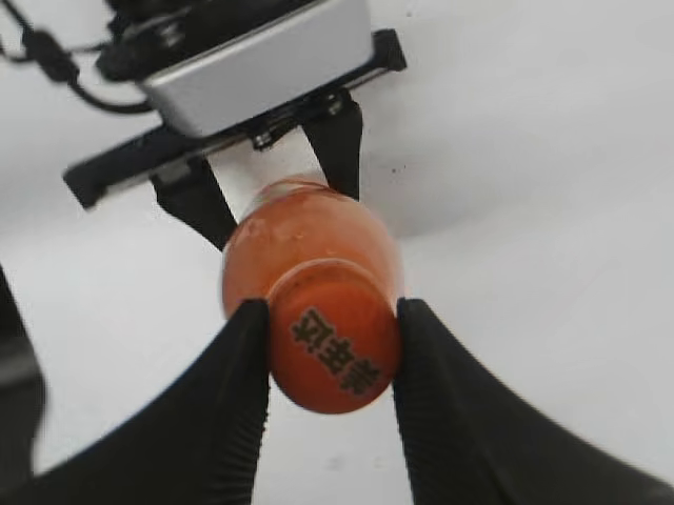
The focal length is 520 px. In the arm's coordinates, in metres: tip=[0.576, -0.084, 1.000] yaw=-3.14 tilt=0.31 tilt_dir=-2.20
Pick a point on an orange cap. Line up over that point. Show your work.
Orange cap: at (335, 346)
Where the gripper would land: (334, 341)
Gap right in the picture ≈ -0.003 m
Gap up in the picture ≈ 0.004 m
Picture right, in the arm's axes = (cos(yaw), sin(yaw)) = (cos(-3.14), sin(-3.14)) = (-1.000, -0.002)
Picture up, in the arm's axes = (-sin(yaw), cos(yaw)) = (0.002, -1.000)
Move = gap right × picture right + gap up × picture up = -0.003 × (-1.000, -0.002) + 0.004 × (0.002, -1.000) = (0.003, -0.004) m
Target = tip + move = (0.576, -0.084) + (0.003, -0.004) = (0.579, -0.088) m
Distance to move = √(0.003² + (-0.004)²) = 0.005 m
Lined up before the move (within 0.02 m)? 0.005 < 0.02, so yes
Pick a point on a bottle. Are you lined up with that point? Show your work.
Bottle: at (329, 320)
Where the gripper would land: (334, 341)
Gap right in the picture ≈ -0.004 m
Gap up in the picture ≈ 0.009 m
Picture right, in the arm's axes = (cos(yaw), sin(yaw)) = (cos(-3.14), sin(-3.14)) = (-1.000, -0.002)
Picture up, in the arm's axes = (-sin(yaw), cos(yaw)) = (0.002, -1.000)
Move = gap right × picture right + gap up × picture up = -0.004 × (-1.000, -0.002) + 0.009 × (0.002, -1.000) = (0.004, -0.009) m
Target = tip + move = (0.576, -0.084) + (0.004, -0.009) = (0.580, -0.093) m
Distance to move = √(0.004² + (-0.009)²) = 0.010 m
Lined up (within 0.02 m)? 0.010 < 0.02, so yes
